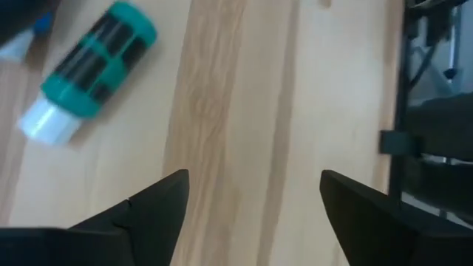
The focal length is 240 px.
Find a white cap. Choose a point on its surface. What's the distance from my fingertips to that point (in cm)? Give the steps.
Where the fingertips would meet: pixel (260, 177), depth ~ 11.0 cm
White cap: pixel (48, 124), depth ~ 13.9 cm
Forward = object depth - fingertip depth = 13.9 - 11.0 = 2.9 cm
Right of the fingertips ~ -12.1 cm
Down from the fingertips ~ -2.5 cm
Distance = sqrt(forward**2 + right**2 + down**2) = sqrt(2.9**2 + (-12.1)**2 + (-2.5)**2) = 12.7 cm
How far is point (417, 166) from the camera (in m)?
0.263
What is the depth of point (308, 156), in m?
0.224
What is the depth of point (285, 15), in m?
0.222
